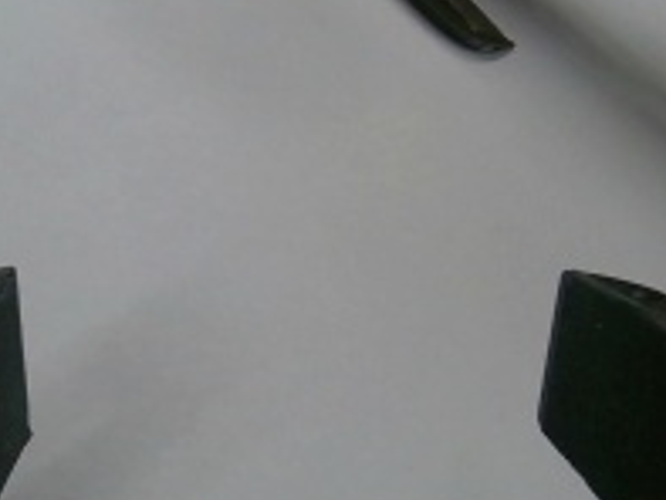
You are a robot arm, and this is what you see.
Estimate how far from the lens pixel (214, 396) is. approximately 165 mm
So how far away from us is pixel (207, 96) in this picture? approximately 230 mm
Work out how far pixel (113, 89) is from the camera's viewpoint. approximately 209 mm
depth from camera for pixel (464, 194) approximately 273 mm
Can you tell how far pixel (606, 231) is from the camera? approximately 309 mm
Estimate how far from the lens pixel (106, 234) is. approximately 176 mm
From where this photo was taken, how far away is pixel (126, 339)? approximately 161 mm
how far is pixel (464, 194) from pixel (126, 339) in real life approximately 150 mm
